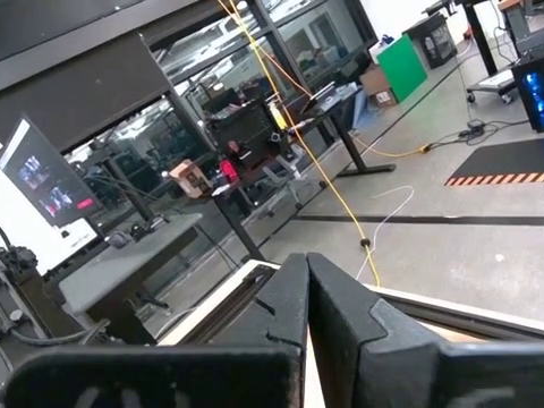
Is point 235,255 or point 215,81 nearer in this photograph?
point 235,255

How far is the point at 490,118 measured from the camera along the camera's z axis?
3.367 m

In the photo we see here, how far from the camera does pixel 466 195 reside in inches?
99.29

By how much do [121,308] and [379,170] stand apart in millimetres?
3096

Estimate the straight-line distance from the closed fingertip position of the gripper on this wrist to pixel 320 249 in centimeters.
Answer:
292.3

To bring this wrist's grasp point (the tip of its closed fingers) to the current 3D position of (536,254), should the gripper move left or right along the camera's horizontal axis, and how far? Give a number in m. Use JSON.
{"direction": "right", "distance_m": 1.280}

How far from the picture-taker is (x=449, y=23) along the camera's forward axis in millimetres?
5403

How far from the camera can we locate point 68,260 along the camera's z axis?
317.6cm

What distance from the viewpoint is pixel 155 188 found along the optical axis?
370.5cm

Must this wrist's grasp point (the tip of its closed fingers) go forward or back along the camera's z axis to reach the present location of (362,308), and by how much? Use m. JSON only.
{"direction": "back", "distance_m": 0.039}

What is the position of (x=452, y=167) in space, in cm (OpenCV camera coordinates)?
(147.4, -30.0, 297.0)

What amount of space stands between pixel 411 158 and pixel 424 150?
13.8 cm

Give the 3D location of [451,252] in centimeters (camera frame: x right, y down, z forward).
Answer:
(104.4, 28.0, 211.4)

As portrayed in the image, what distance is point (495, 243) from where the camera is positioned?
1983 millimetres

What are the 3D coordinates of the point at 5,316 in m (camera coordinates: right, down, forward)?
(-0.285, 0.121, 0.390)

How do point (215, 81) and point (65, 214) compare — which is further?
point (215, 81)

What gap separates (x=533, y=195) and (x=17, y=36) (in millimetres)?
4082

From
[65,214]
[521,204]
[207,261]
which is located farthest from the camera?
[207,261]

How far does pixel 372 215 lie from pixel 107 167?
2.086 metres

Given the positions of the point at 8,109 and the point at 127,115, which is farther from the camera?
the point at 127,115

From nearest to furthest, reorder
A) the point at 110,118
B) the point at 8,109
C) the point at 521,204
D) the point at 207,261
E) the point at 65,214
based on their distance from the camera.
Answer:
1. the point at 65,214
2. the point at 521,204
3. the point at 8,109
4. the point at 110,118
5. the point at 207,261

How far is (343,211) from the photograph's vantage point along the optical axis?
3359 millimetres

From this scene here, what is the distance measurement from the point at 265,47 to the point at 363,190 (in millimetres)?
2335

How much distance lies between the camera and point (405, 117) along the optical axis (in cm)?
474.7

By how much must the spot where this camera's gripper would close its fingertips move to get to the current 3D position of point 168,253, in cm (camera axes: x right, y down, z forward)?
(-34.4, 14.0, 107.3)

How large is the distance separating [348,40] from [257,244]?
336.5 cm

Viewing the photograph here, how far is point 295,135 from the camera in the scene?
3124mm
